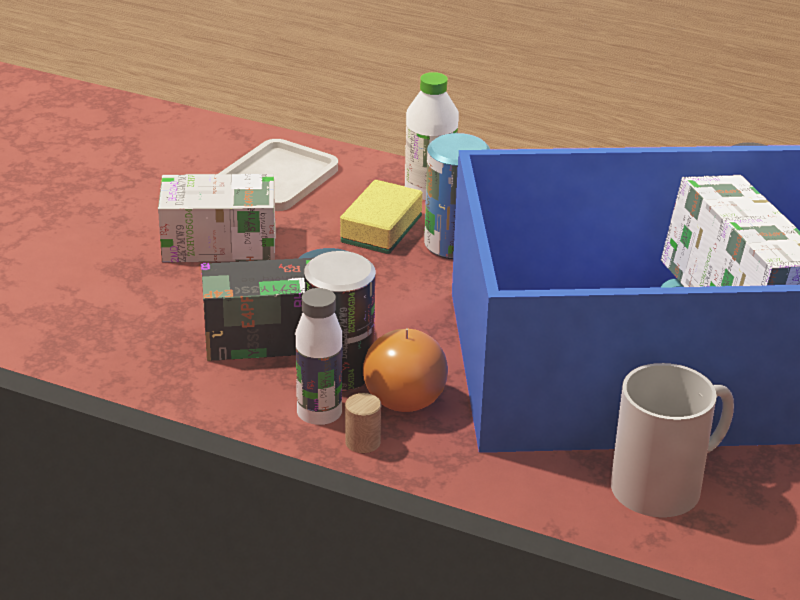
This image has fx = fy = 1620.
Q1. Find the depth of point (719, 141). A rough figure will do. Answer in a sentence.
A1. By my estimate, point (719, 141) is 3.4m from the camera.

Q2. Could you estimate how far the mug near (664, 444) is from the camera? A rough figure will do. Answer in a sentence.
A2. The range from the camera to the mug near (664, 444) is 1.4m.

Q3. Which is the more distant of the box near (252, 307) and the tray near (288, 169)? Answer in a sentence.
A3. Of the box near (252, 307) and the tray near (288, 169), the more remote from the camera is the tray.

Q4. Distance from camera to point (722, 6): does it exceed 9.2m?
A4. no

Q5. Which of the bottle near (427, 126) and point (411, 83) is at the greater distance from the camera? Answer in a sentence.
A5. In this photo, of the bottle near (427, 126) and point (411, 83), the more distant one is point (411, 83).

